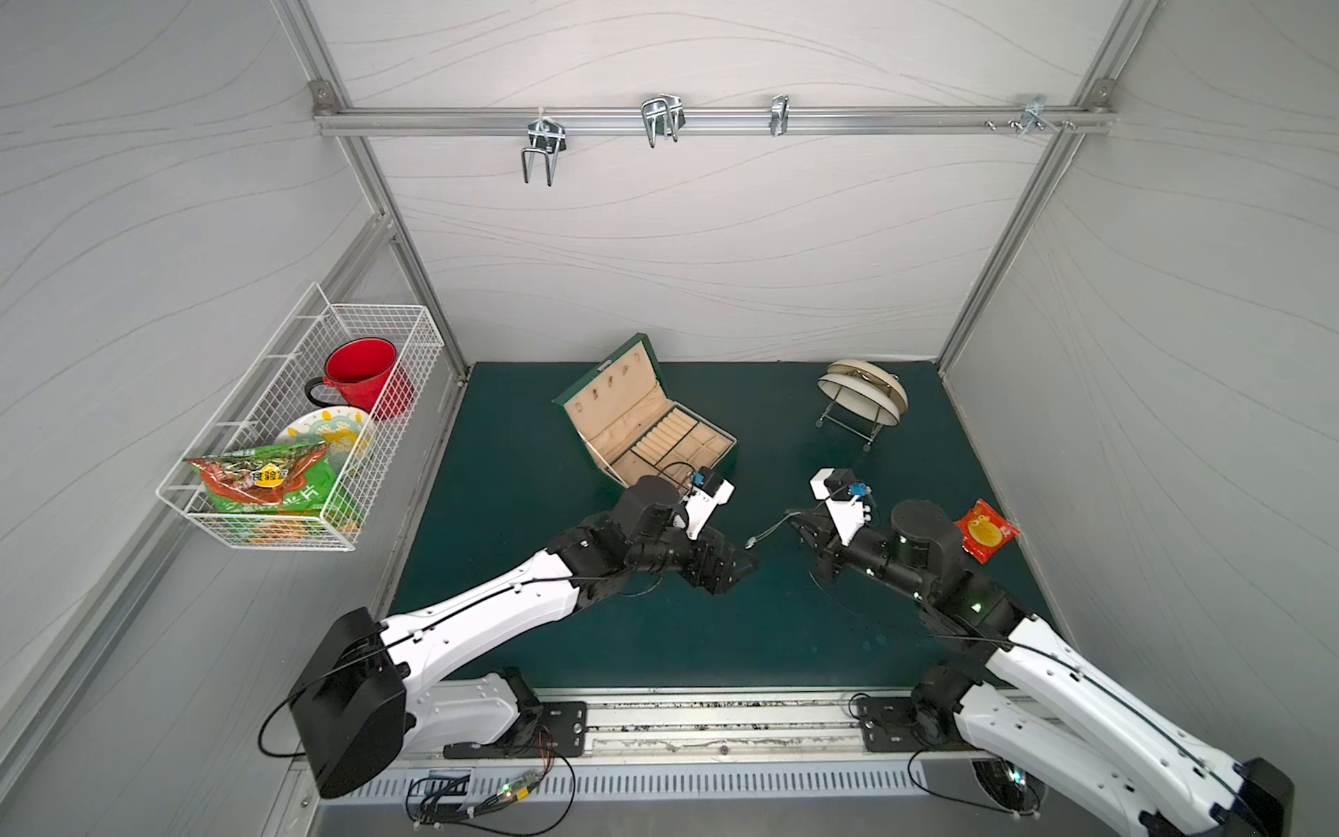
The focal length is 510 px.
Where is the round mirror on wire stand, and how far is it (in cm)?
(866, 398), 94.5 cm
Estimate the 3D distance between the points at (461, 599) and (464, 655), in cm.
5.0
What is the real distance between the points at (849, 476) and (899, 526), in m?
0.09
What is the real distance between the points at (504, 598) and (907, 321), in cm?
104.3
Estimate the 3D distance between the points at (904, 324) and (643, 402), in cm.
64.3
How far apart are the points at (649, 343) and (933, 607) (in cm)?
66.7
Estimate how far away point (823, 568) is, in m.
0.65
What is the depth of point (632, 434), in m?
1.03
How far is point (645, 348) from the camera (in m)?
1.03
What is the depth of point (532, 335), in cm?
119.9
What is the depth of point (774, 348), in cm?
124.4
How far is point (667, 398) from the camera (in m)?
1.09
